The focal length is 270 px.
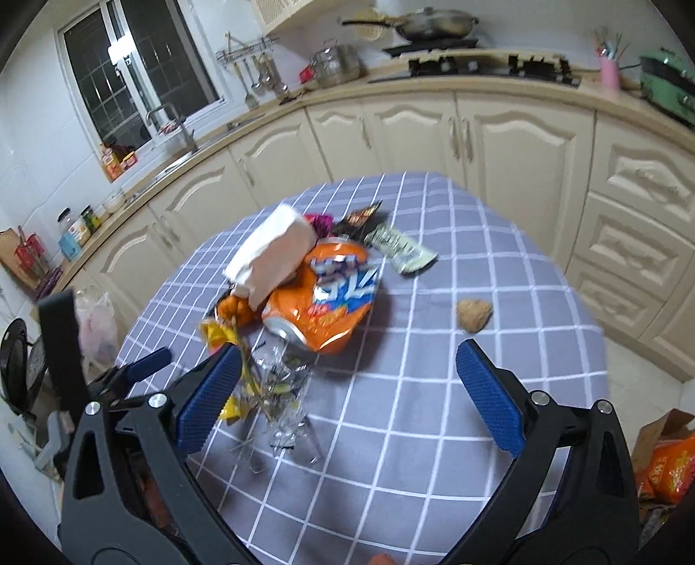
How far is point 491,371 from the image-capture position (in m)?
0.08

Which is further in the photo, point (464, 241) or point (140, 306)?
point (140, 306)

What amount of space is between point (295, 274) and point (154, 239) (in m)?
1.07

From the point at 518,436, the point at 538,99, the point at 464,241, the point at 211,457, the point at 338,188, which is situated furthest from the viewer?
the point at 538,99

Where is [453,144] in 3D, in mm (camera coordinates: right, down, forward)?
(328, -389, 738)

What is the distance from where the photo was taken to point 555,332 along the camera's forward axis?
0.15 m

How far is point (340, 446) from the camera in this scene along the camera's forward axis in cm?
14.4

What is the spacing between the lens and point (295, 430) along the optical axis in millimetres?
160

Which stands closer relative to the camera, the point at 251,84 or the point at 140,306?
the point at 140,306

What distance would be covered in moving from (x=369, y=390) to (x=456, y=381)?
5.9 cm

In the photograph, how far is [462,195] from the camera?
293 millimetres

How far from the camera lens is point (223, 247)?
0.39 meters

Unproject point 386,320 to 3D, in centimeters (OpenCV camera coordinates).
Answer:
(2.9, 4.1, 20.6)

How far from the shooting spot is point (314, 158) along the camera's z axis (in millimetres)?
1312

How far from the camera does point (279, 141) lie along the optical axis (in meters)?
1.16

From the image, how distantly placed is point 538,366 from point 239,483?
0.734ft

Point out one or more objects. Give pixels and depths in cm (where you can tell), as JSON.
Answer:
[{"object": "plastic bag", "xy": [98, 330]}, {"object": "box", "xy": [665, 461]}, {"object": "small brown nut", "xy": [474, 315], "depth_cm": 17.1}, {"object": "orange snack bag", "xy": [330, 296], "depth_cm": 21.0}]

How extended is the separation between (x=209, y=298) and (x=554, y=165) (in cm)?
80.8
